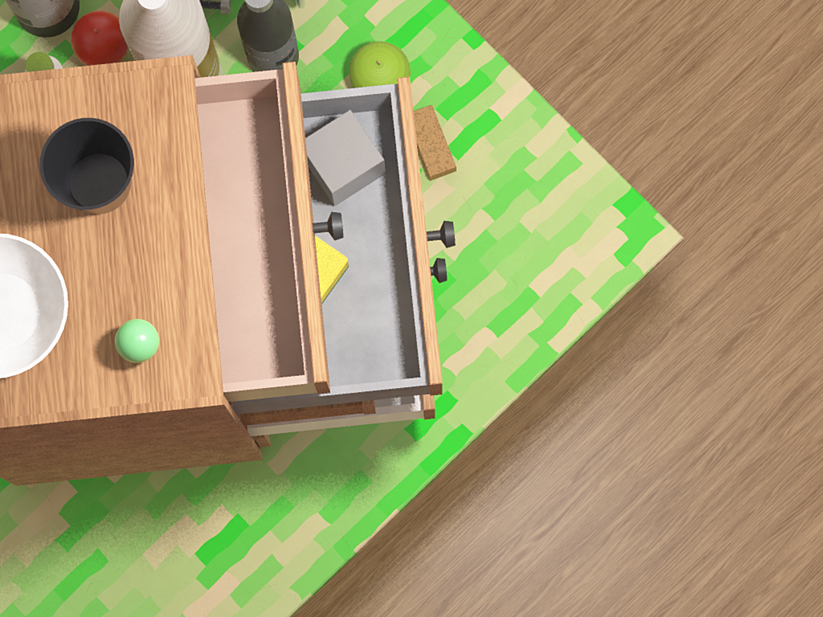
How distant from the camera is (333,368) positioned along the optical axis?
2.327m

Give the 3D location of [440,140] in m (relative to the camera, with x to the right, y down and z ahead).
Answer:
(0.032, -0.189, 2.643)

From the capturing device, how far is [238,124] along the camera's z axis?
227.4cm

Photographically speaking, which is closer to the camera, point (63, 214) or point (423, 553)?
point (63, 214)

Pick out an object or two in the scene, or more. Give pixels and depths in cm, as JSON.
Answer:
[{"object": "box", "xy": [432, 144], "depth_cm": 264.2}, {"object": "cup", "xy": [88, 165], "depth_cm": 217.1}]

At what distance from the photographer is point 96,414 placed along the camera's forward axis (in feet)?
7.005

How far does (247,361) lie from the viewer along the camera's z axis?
2.234 m

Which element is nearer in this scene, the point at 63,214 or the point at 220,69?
the point at 63,214

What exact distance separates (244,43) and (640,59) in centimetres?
101.0

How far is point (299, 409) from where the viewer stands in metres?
2.350

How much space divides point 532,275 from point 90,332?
656 millimetres

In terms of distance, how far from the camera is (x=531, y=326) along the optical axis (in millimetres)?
2629

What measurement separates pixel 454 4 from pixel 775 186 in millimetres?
542

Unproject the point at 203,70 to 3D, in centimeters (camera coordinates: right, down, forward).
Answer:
(-22.7, -26.0, 255.6)

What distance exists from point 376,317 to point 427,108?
1.300ft

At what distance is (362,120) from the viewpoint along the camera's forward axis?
237.0cm

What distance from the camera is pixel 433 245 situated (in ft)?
8.682
